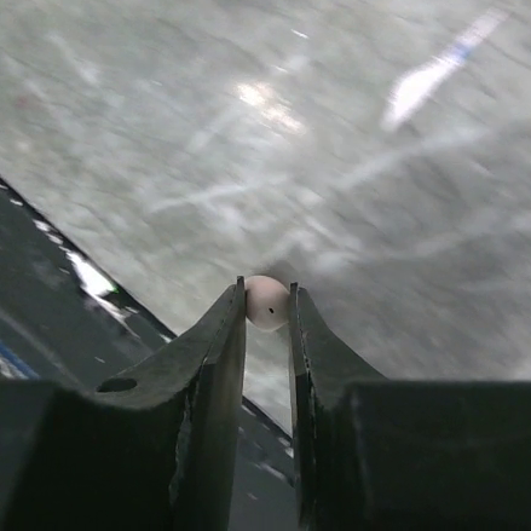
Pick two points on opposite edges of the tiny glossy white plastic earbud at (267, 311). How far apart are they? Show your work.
Actual span ≈ 1.7 cm
Edges: (267, 276), (267, 330)
Apparent span = 330 − 276 = 54 px
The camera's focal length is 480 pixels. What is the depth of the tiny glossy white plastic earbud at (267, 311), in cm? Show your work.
Distance = focal length × actual span ÷ apparent span = 480 × 1.7 ÷ 54 = 15.1 cm
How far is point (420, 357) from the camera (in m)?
0.15
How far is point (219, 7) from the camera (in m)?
0.13
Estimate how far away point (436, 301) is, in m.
0.14
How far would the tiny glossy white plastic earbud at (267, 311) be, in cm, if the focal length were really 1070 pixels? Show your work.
Distance = focal length × actual span ÷ apparent span = 1070 × 1.7 ÷ 54 = 33.7 cm
